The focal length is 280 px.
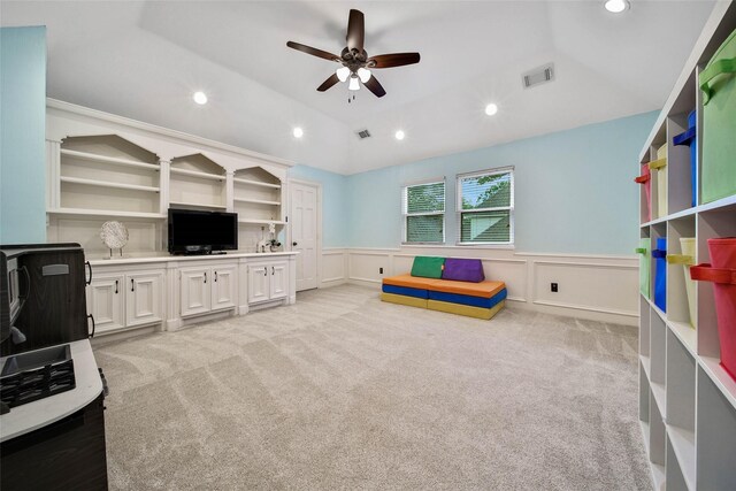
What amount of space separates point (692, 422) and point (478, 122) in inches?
164

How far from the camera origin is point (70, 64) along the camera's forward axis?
2.84 metres

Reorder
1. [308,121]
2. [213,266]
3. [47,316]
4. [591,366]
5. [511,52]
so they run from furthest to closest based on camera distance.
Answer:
[308,121]
[213,266]
[511,52]
[591,366]
[47,316]

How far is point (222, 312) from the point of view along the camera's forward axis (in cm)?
390

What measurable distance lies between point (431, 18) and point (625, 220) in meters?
3.39

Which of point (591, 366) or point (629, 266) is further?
point (629, 266)

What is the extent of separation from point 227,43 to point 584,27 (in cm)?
368

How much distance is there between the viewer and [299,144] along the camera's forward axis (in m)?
5.16

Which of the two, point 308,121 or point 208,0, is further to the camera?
point 308,121

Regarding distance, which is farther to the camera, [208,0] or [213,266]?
[213,266]

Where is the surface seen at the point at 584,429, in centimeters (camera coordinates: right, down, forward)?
(131, 111, 167)

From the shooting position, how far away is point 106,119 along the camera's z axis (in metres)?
3.11

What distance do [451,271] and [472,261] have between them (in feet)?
1.23

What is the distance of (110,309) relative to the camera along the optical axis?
2953 millimetres

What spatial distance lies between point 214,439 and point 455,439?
1384 millimetres

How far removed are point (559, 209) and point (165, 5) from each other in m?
5.23

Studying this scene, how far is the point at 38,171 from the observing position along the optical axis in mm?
2207

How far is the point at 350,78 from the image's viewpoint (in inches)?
116

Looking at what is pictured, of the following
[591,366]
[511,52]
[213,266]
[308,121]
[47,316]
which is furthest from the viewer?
[308,121]

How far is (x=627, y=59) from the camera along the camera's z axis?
2.78m

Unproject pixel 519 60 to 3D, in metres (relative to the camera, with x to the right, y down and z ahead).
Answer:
(1.80, -2.21, 3.29)

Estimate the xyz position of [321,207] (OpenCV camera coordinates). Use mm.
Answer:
(-1032, -841, 6105)

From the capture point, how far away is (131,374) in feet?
7.55
